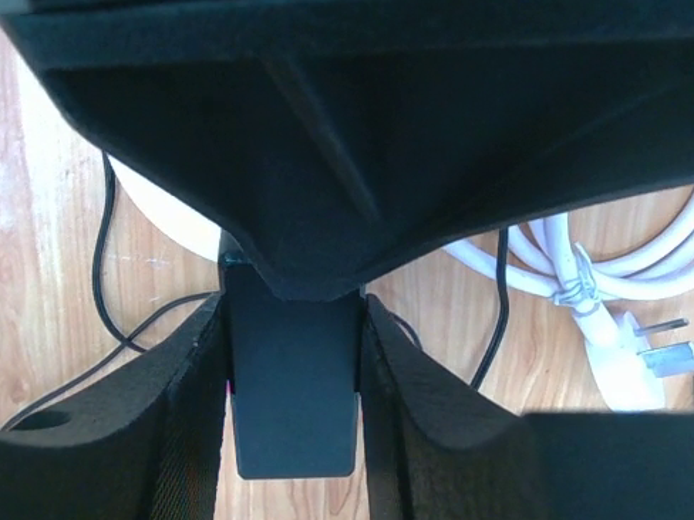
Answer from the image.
[request] How much farther off is the spot at (570, 259) than the spot at (467, 419)? A rough figure will do. Say it as you would aloud.
[reply] Fifteen centimetres
[request] Estimate the distance that separates the spot at (12, 228) and the spot at (467, 419). A rough figure will do. Say it as you would aloud.
[reply] Seventeen centimetres
[request] Estimate the distance between the camera and the spot at (12, 228). A rough figure will do. Say it as you would aloud.
[reply] Nineteen centimetres
[request] How far away does the spot at (27, 311) sit from the point where this was shot? A rough figure will do. Say it as you would aloud.
[reply] Twenty centimetres
